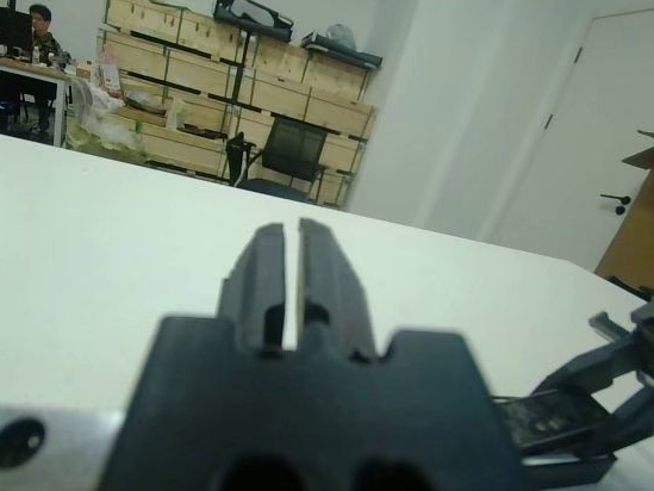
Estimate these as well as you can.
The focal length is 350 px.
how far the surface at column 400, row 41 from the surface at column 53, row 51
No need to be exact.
My estimate is 104 inches.

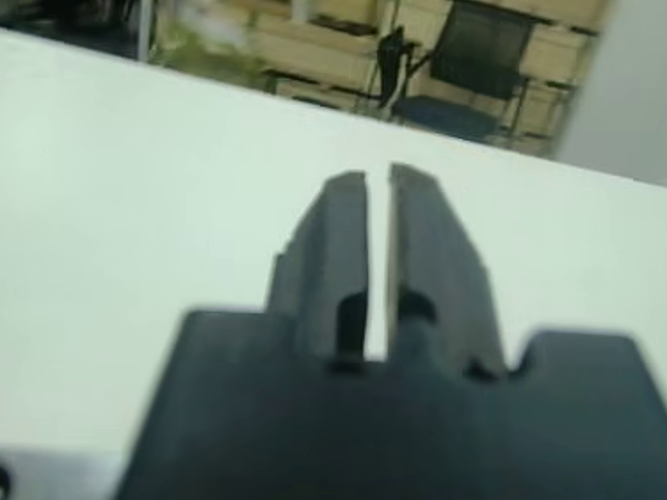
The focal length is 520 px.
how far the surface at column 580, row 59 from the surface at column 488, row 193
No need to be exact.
My estimate is 92 inches.

